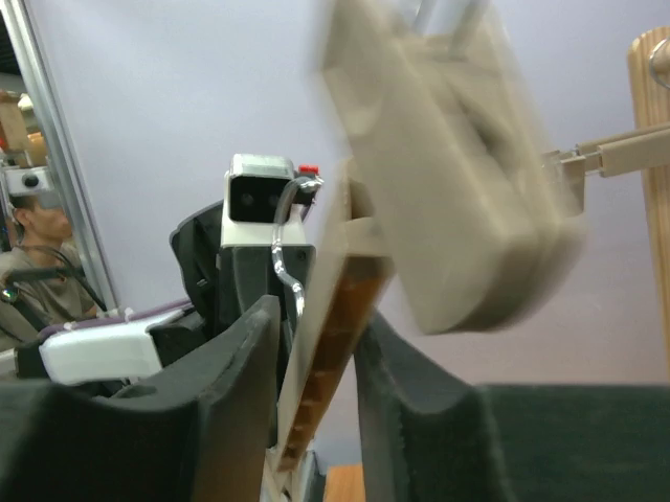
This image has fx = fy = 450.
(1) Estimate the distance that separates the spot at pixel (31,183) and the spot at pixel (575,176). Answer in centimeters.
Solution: ~78.1 centimeters
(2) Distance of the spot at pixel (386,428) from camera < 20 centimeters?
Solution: yes
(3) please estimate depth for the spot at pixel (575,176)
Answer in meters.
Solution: ~0.394 meters
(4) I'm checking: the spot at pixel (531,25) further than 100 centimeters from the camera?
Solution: no
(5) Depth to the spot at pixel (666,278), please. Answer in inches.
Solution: ~18.6 inches
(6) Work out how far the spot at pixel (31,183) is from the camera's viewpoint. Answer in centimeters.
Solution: ~72.7 centimeters
